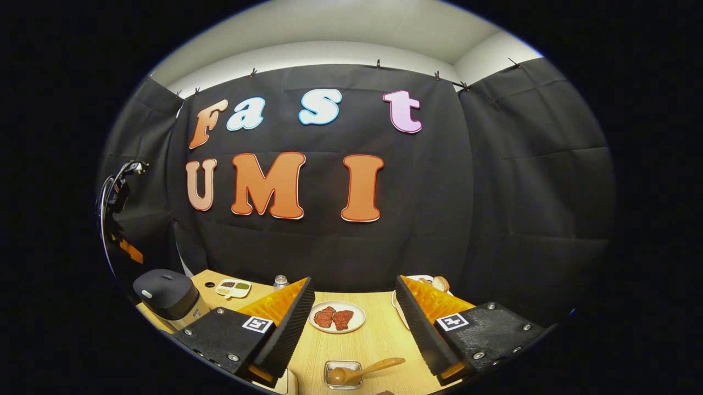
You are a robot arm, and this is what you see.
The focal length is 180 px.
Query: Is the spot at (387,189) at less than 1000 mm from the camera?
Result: yes
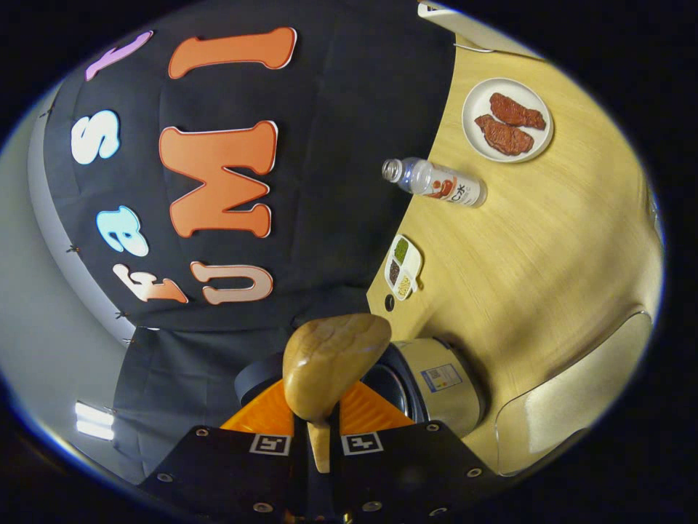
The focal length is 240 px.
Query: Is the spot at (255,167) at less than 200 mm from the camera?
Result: no
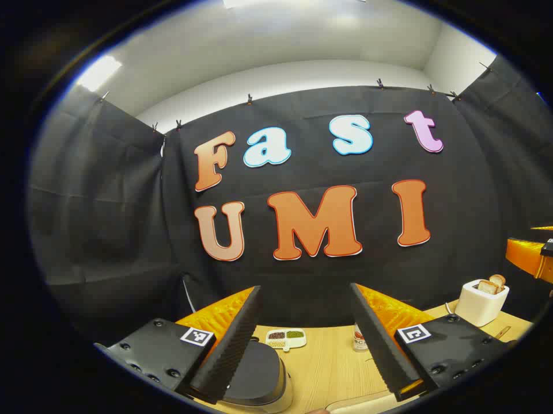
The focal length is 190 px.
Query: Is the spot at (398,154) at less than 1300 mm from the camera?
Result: yes
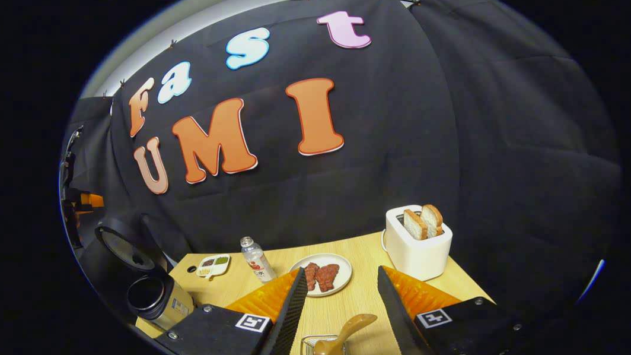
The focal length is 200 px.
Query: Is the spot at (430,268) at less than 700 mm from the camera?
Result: yes
